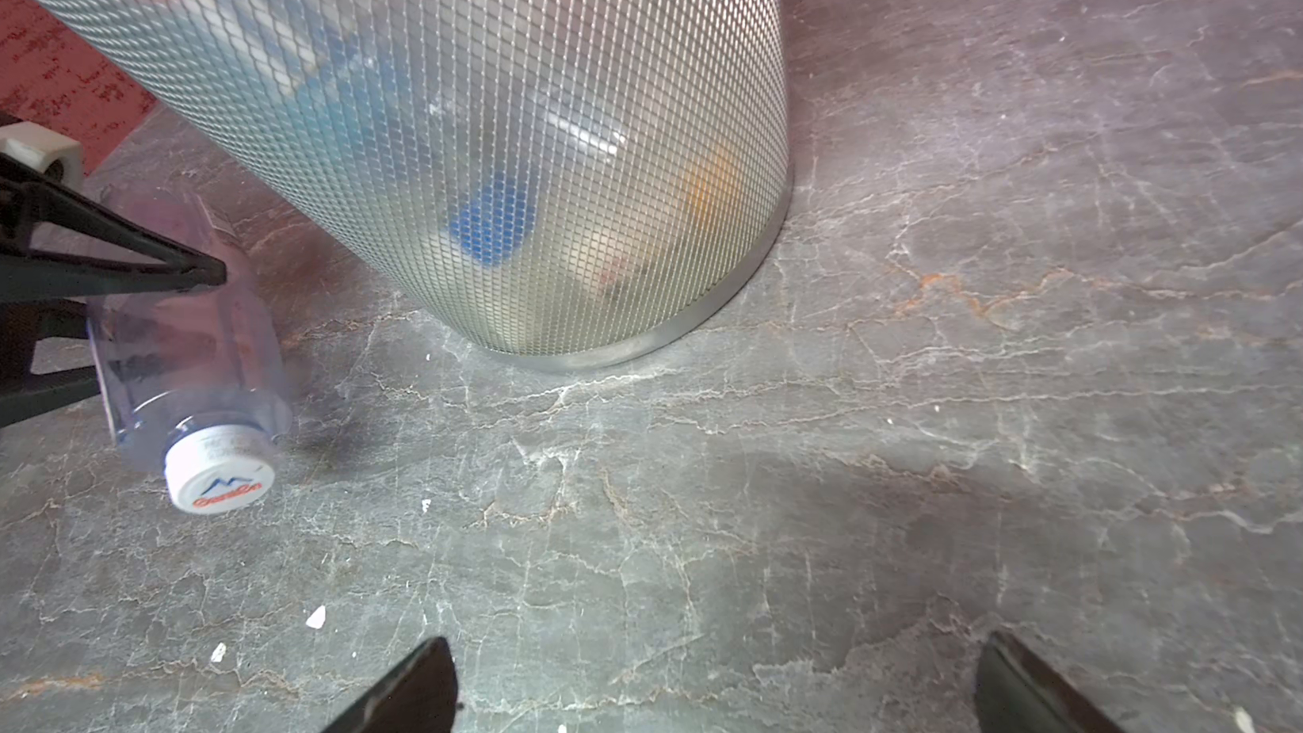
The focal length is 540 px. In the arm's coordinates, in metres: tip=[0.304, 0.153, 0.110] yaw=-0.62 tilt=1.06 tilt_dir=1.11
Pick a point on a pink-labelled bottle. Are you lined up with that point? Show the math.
Pink-labelled bottle: pixel (186, 351)
Going straight down, the gripper lands at: (786, 695)
Offset right in the picture ≈ -0.232 m
Offset up in the picture ≈ 0.119 m
Picture right, in the arm's axes = (cos(yaw), sin(yaw)) = (cos(-0.62), sin(-0.62)) = (0.814, -0.581)
Picture up, in the arm's axes = (-sin(yaw), cos(yaw)) = (0.581, 0.814)
Move = offset right × picture right + offset up × picture up = -0.232 × (0.814, -0.581) + 0.119 × (0.581, 0.814) = (-0.120, 0.232) m
New position = tip + move = (0.304, 0.153) + (-0.120, 0.232) = (0.184, 0.385) m
Distance to move = √((-0.120)² + 0.232²) = 0.261 m
Lined up (within 0.02 m)? 0.261 ≥ 0.02, so no
